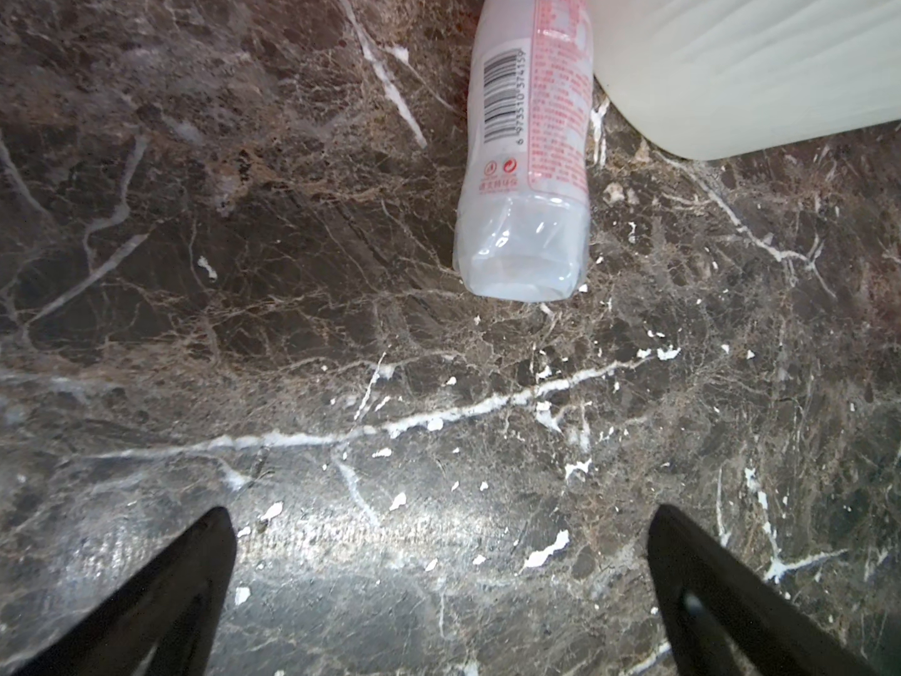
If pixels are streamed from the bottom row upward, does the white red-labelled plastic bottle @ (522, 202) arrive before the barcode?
yes
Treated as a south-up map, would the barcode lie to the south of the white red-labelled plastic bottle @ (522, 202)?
yes
